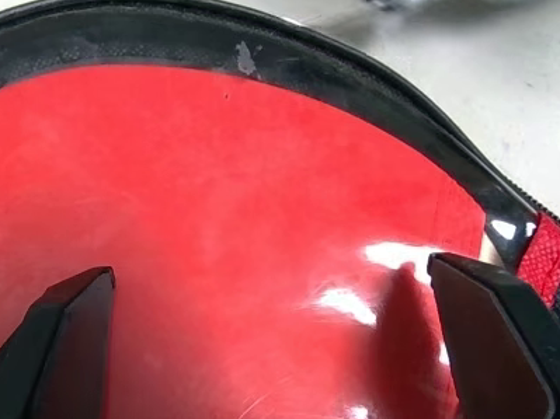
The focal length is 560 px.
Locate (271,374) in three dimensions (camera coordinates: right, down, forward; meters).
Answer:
(-0.002, 0.037, 0.122)

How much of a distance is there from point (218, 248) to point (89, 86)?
58 millimetres

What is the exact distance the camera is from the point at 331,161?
15.0 centimetres

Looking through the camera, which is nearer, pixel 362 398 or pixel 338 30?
pixel 362 398

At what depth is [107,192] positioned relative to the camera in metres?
0.135

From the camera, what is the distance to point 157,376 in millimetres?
119

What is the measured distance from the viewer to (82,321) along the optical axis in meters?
0.099

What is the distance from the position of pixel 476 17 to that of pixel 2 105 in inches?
5.98

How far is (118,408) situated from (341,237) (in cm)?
6.7

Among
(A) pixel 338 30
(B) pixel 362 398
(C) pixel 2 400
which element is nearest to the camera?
(C) pixel 2 400

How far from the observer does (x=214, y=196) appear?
0.140 m

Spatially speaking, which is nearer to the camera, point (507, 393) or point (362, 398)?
point (507, 393)

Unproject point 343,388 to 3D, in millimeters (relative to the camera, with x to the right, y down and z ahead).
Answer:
(14, 41, 124)

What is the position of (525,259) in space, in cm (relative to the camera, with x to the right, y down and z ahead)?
(5.9, 1.3, 13.9)

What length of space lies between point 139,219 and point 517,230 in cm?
9.3

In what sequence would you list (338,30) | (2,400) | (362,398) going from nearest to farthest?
(2,400) < (362,398) < (338,30)

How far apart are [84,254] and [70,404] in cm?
4.6

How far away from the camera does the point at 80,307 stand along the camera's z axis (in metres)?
0.099

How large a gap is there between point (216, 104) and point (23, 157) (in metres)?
0.052

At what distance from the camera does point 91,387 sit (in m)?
0.100

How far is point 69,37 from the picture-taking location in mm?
154

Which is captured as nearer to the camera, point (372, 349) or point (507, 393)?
point (507, 393)

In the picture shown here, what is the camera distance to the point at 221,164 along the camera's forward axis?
0.475ft
